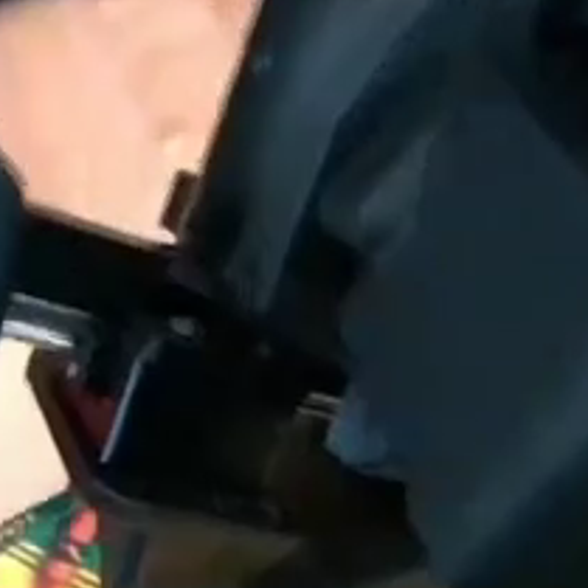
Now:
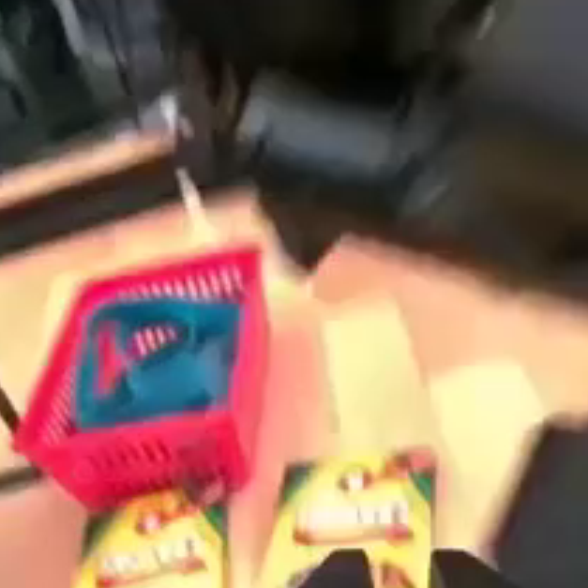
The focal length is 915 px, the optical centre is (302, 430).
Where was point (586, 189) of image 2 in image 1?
moved
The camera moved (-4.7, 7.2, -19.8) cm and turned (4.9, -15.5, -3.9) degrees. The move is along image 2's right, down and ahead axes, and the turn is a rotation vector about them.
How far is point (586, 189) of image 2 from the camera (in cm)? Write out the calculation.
Same point in image 1: it moved, so can't triangulate
Estimated depth ≈ 13.5 cm
